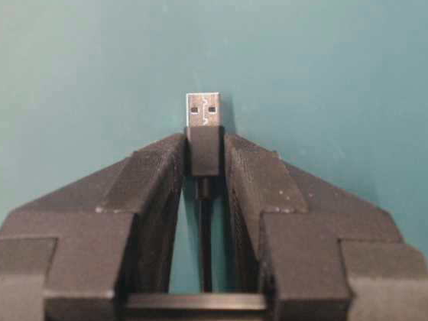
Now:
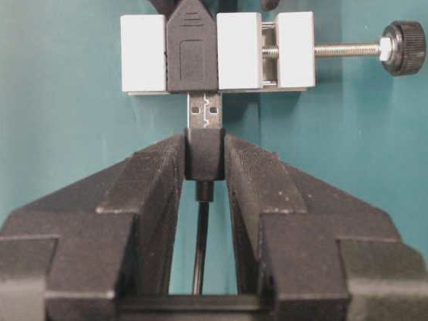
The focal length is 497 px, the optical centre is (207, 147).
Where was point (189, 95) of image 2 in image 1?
moved
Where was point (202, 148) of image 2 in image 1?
moved
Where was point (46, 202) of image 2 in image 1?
on the gripper
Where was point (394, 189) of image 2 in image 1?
out of view
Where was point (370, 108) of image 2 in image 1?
out of view
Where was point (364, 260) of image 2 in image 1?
on the gripper
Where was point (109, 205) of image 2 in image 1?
on the gripper
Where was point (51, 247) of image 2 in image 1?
on the gripper
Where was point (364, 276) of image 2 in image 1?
on the gripper
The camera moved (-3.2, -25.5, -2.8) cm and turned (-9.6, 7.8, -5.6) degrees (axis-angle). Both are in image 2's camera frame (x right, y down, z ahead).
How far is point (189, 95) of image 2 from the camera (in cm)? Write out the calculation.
In image 1: it moved, so can't triangulate
Depth by eye ≈ 16.2 cm
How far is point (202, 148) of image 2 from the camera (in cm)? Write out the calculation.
In image 1: it moved, so can't triangulate
Depth by eye ≈ 16.0 cm
